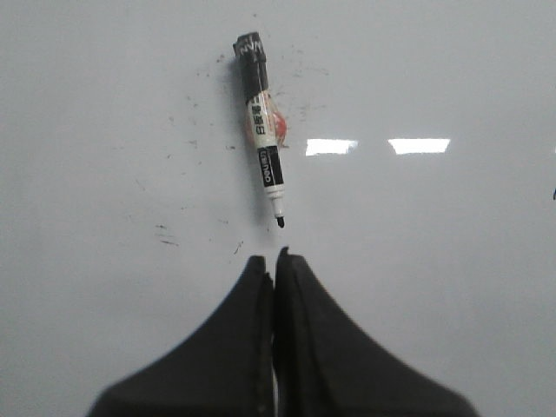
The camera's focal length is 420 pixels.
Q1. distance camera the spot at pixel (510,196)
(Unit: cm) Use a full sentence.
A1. The estimated depth of the spot at pixel (510,196) from the camera is 31.7 cm.

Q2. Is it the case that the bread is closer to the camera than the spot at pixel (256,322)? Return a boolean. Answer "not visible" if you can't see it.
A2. not visible

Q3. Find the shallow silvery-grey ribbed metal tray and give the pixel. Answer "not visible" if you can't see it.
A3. not visible

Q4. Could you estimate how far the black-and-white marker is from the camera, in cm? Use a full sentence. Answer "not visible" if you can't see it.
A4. In camera coordinates, the black-and-white marker has a depth of 29.1 cm.

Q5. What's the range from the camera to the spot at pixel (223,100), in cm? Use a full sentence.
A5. Seen from the camera, the spot at pixel (223,100) lies at a depth of 31.7 cm.

